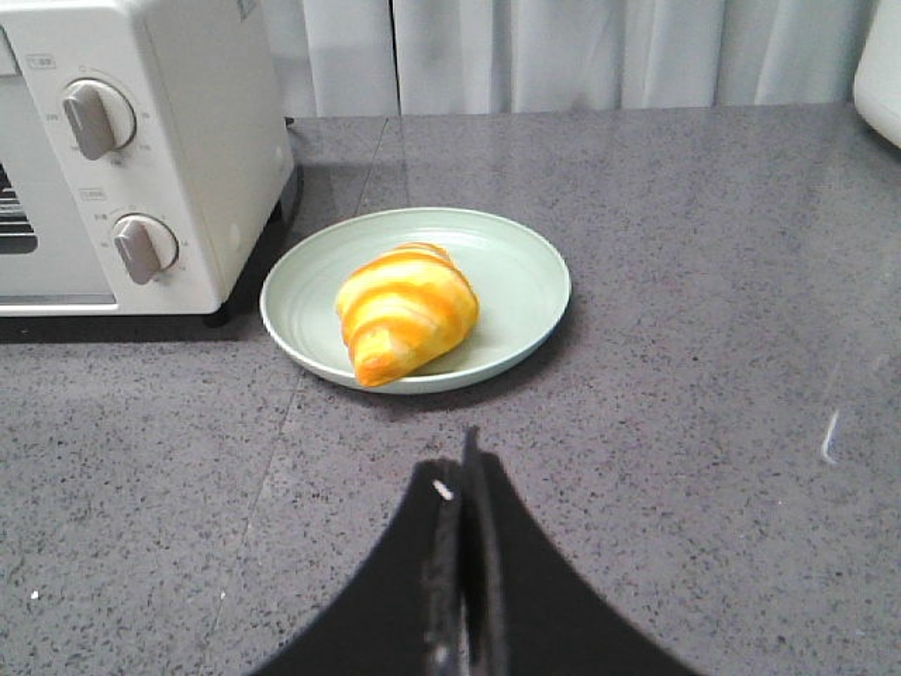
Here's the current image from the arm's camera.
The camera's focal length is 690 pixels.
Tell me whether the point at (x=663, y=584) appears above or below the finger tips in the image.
The point at (x=663, y=584) appears below the finger tips in the image.
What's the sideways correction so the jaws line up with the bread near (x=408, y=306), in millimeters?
It comes to 25 millimeters left.
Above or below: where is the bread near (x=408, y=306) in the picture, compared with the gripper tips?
In the picture, the bread near (x=408, y=306) is above the gripper tips.
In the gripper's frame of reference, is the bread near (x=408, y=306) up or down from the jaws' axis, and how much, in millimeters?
You'd move 52 millimeters down.
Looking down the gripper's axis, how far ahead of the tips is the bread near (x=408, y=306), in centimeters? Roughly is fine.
About 25 centimeters, forward only.
